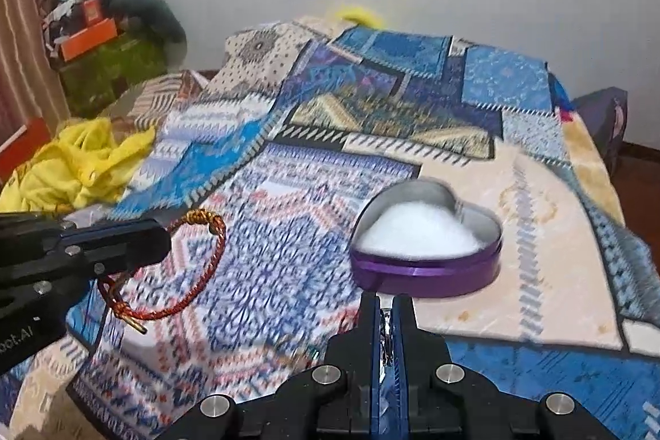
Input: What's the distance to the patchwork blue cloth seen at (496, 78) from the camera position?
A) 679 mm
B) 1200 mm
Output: A
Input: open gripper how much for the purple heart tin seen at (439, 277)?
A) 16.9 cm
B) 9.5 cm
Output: B
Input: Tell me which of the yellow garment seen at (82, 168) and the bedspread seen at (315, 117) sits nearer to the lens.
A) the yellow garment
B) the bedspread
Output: B
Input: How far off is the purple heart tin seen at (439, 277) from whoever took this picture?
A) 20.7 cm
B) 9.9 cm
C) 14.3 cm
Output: A
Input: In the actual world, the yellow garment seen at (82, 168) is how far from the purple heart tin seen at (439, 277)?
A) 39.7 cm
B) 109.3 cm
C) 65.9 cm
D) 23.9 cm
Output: C
